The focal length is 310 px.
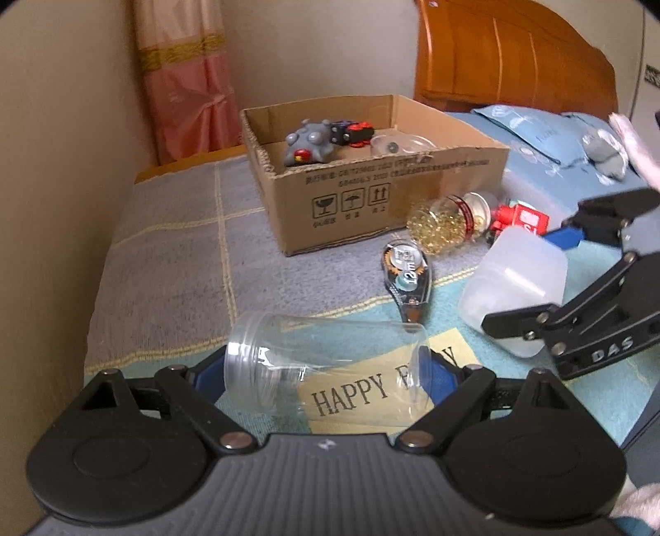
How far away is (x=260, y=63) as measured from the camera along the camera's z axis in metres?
0.84

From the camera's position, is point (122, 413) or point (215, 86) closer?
point (122, 413)

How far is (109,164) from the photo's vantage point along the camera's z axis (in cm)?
40.0

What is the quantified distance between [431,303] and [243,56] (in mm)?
1020

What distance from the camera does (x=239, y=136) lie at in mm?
830

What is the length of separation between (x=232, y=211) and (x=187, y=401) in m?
0.26

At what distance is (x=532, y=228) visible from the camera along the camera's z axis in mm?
225

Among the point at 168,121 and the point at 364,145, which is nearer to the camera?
the point at 364,145

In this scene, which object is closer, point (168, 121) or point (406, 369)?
point (406, 369)

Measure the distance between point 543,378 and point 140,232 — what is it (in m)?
0.35

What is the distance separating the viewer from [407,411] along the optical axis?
12.0 centimetres

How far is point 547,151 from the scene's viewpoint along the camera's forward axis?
2.391 ft

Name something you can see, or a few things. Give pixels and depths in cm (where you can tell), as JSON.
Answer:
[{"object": "clear plastic jar", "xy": [322, 363]}, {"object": "wooden headboard", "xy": [516, 62], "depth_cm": 87.1}, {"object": "clear lid", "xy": [402, 144]}, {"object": "cardboard box", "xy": [371, 198], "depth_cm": 24.4}, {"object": "grey toy", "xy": [307, 142], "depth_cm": 32.5}]

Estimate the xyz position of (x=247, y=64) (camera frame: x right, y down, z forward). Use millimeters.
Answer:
(-265, -716, 831)

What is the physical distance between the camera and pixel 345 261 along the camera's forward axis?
0.25 m

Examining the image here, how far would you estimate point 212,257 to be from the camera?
0.26 meters

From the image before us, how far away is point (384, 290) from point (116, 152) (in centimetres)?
52.7

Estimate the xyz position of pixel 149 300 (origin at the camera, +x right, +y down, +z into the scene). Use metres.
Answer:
(-0.144, 0.020, 0.220)
